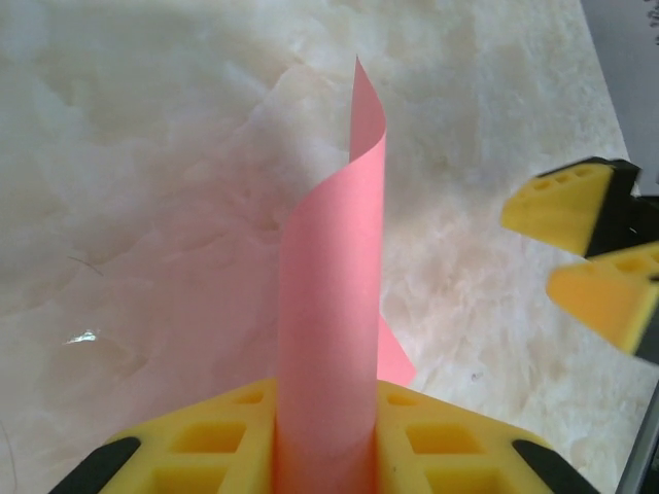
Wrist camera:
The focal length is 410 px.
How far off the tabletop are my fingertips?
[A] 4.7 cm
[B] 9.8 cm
B
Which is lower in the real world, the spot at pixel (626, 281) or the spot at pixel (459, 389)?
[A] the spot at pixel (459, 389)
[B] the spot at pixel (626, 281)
A
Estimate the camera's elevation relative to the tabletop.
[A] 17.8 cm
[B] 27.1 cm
A
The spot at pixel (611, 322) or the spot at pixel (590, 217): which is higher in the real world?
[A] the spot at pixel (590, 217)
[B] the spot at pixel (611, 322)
B
